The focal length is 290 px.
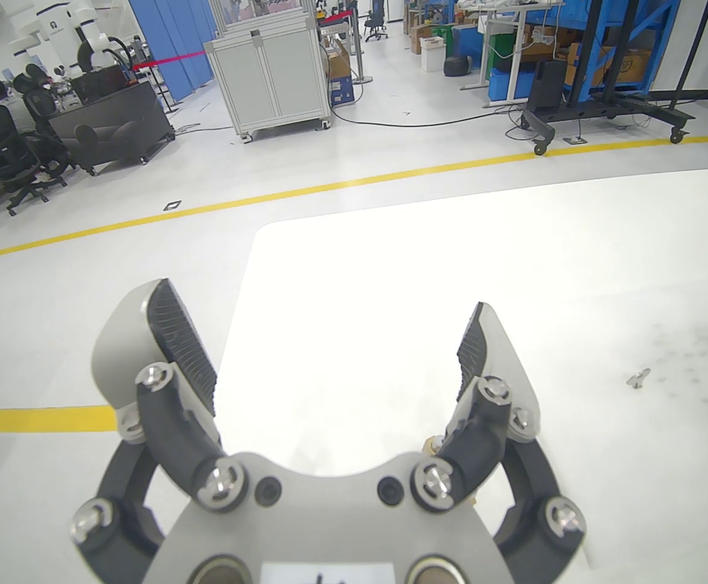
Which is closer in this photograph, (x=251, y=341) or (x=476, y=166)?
(x=251, y=341)

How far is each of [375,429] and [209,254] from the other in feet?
5.40

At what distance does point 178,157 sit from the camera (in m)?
2.83

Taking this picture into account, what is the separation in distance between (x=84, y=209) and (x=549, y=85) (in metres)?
3.68

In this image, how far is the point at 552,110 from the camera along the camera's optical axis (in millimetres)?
1930

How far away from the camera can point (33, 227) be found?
2.25 metres

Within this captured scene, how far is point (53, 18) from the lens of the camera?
2115mm

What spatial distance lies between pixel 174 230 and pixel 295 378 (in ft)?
6.58

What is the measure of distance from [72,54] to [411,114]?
3298 mm

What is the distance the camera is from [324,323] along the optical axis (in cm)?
31.7

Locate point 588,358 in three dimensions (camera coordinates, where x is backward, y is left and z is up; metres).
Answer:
(-0.260, -0.209, -0.059)

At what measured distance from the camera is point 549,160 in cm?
185.3

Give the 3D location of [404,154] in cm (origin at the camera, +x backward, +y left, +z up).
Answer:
(-215.3, -37.2, 101.4)

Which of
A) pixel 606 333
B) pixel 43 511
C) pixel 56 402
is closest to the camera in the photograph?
pixel 606 333

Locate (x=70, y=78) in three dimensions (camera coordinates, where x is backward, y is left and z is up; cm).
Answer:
(-247.3, 280.5, 213.0)

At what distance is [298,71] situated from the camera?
2.42 metres

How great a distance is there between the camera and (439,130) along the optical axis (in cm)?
238.2

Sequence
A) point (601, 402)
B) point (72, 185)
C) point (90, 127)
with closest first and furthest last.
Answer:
point (601, 402) → point (90, 127) → point (72, 185)

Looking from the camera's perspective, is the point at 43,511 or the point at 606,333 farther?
the point at 43,511

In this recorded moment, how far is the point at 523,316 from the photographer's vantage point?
0.977 feet

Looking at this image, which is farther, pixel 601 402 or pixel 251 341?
pixel 251 341

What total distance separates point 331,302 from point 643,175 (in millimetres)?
519

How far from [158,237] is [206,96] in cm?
450.6
